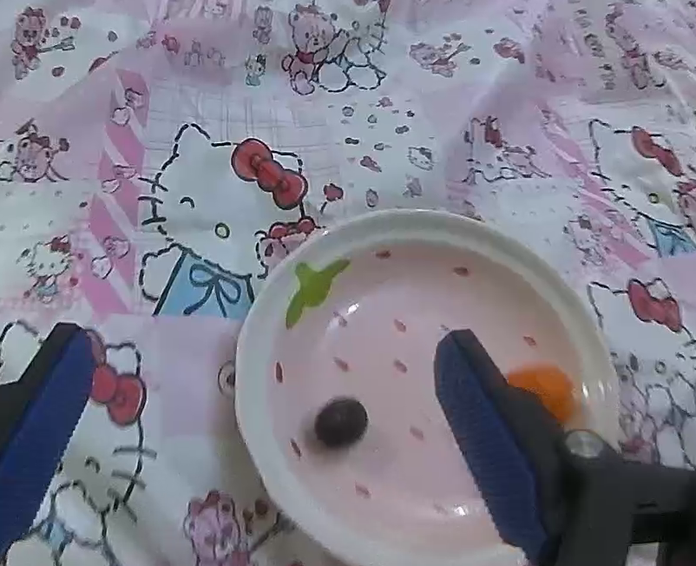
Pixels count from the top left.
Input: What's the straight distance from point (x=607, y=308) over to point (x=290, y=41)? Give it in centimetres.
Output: Roughly 28 cm
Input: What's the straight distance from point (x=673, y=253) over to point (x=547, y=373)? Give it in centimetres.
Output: Roughly 19 cm
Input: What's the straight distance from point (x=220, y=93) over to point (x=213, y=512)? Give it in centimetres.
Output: Roughly 26 cm
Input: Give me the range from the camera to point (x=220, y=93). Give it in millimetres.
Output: Roughly 337 mm
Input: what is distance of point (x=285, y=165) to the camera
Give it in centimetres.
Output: Roughly 32 cm
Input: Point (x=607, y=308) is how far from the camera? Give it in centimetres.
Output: Roughly 31 cm
